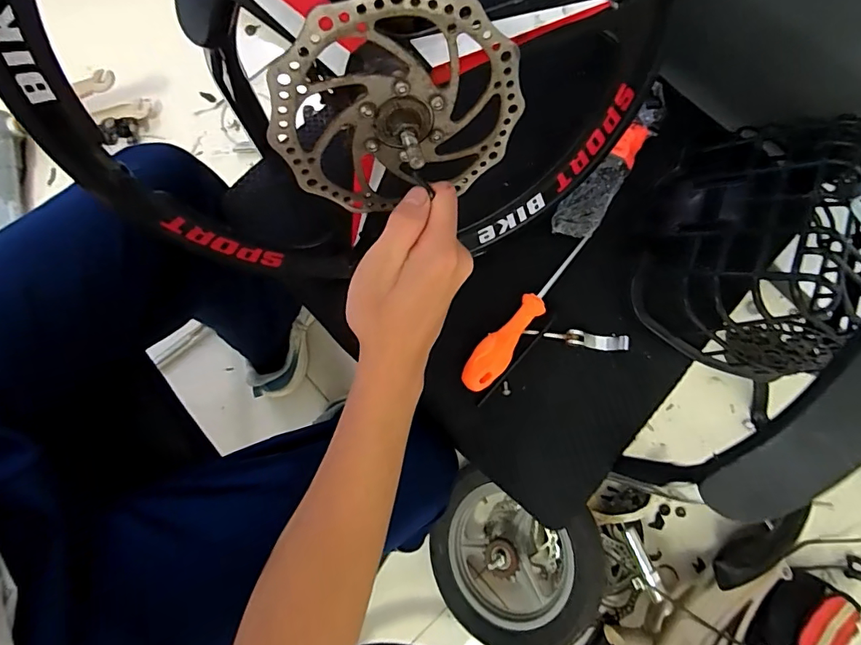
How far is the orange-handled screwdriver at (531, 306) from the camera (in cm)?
45.0
